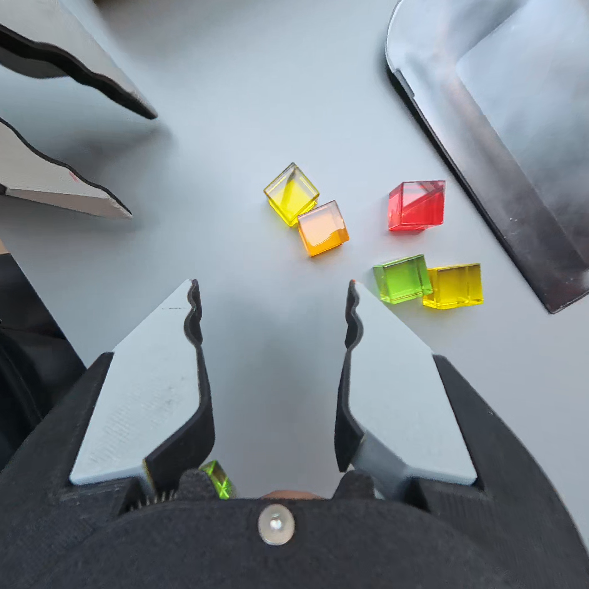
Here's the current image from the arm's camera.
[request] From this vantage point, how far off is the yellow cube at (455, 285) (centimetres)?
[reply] About 19.5 centimetres.
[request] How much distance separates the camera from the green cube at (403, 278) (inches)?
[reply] 7.6 inches from the camera.
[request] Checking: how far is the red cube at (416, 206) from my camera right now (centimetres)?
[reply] The red cube at (416, 206) sits about 18.7 centimetres away.
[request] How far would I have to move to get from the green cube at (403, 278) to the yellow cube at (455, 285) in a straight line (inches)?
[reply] 1.2 inches
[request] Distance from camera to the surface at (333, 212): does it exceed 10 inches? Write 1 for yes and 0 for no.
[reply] 0
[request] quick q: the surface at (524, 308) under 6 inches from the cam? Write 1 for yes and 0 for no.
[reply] 0
